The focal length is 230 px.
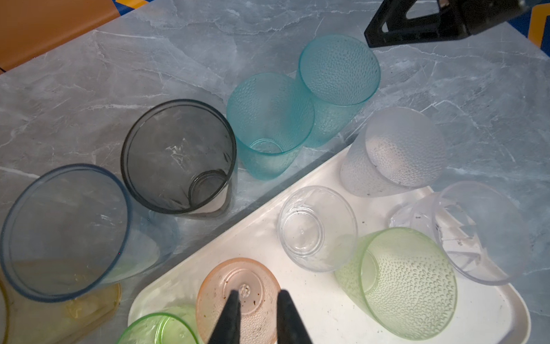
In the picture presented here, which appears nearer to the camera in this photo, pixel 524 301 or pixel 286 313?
pixel 286 313

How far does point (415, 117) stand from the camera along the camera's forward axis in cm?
23.1

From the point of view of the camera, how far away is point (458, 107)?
36.2cm

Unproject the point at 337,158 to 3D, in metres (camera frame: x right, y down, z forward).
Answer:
(0.083, -0.017, 0.316)

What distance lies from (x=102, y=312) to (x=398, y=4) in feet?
1.207

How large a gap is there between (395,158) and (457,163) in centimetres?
18.6

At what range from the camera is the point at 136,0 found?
15.40 inches

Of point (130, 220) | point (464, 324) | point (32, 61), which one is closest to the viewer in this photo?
point (130, 220)

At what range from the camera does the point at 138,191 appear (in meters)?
0.156

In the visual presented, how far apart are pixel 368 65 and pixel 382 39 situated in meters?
0.030

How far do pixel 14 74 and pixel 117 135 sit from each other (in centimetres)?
19.8

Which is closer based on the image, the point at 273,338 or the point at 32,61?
the point at 273,338

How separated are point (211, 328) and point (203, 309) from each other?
15 millimetres

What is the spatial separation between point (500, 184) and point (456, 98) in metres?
0.129

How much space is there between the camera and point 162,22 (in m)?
0.369

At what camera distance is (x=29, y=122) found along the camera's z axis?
0.302 m

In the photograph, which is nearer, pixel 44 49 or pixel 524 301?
pixel 524 301

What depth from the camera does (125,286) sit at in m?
0.255

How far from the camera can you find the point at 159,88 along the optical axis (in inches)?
13.14

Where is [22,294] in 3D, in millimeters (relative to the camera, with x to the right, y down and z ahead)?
(-154, 70, 128)

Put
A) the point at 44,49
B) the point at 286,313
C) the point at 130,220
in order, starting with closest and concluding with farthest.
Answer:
the point at 286,313
the point at 130,220
the point at 44,49

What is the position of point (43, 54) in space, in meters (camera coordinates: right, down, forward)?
(-0.366, -0.173, 0.336)

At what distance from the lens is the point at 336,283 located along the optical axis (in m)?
0.275
